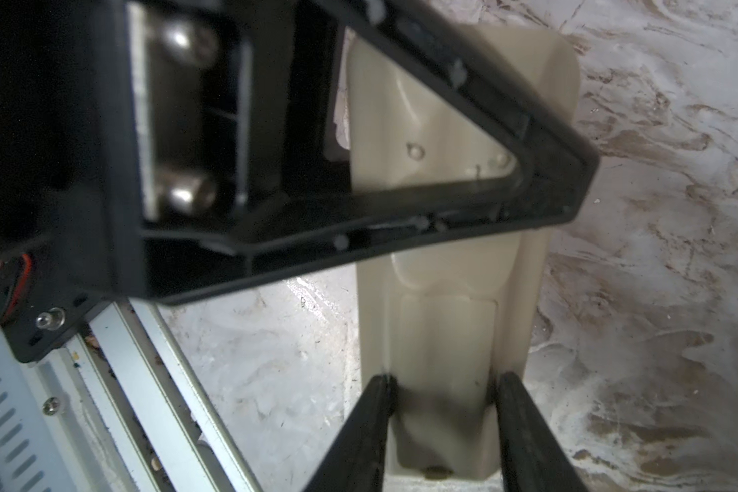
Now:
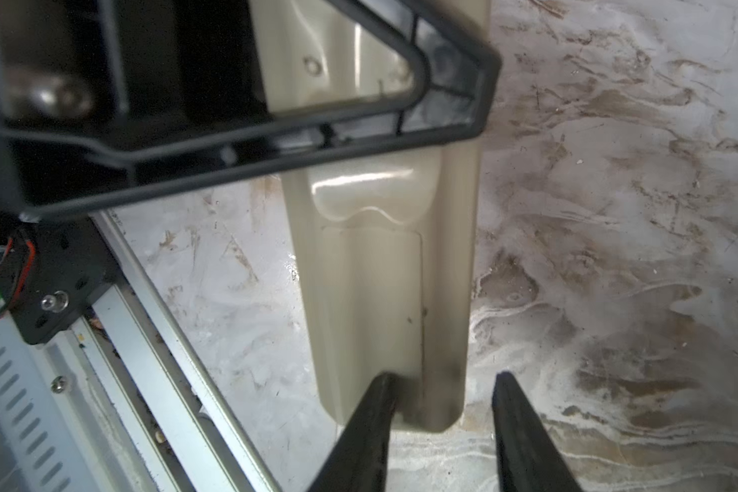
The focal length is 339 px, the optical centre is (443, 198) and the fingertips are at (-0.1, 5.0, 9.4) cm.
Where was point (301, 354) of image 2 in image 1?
[308, 385]
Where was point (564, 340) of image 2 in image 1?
[577, 382]
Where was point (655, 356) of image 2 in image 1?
[667, 403]
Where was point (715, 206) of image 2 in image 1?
[729, 253]
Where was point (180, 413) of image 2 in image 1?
[179, 440]
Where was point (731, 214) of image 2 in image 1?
out of view
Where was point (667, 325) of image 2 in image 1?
[679, 371]
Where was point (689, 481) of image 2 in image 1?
out of view
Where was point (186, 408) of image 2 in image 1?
[185, 435]
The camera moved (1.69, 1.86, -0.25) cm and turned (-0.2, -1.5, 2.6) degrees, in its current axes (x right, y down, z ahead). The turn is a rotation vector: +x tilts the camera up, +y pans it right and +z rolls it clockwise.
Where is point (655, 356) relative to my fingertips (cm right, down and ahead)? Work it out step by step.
Same point in image 1: (667, 403)
Lens distortion: small, but non-square pixels can throw off triangulation
Estimated depth ≈ 19.6 cm
Right of the camera ≈ 12.3 cm
Down from the camera ≈ 8.6 cm
From the fingertips = (right, down, depth) - fingertips = (12.3, 8.6, 19.6) - (-0.1, 5.0, 9.4) = (12.4, 3.6, 10.2) cm
Would closing now pinch that exact spot? no
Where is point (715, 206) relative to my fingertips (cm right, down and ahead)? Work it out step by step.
Same point in image 1: (729, 253)
Lens distortion: small, but non-square pixels can throw off triangulation
Estimated depth ≈ 20.7 cm
Right of the camera = (x - centre x) · depth / focal length = (715 - 443) · 20.7 / 339 = 16.6 cm
Down from the camera = (y - centre y) · depth / focal length = (206 - 198) · 20.7 / 339 = 0.5 cm
From the fingertips = (right, down, depth) - fingertips = (16.6, 0.5, 20.7) - (-0.1, 5.0, 9.4) = (16.7, -4.5, 11.3) cm
Would closing now pinch that exact spot? no
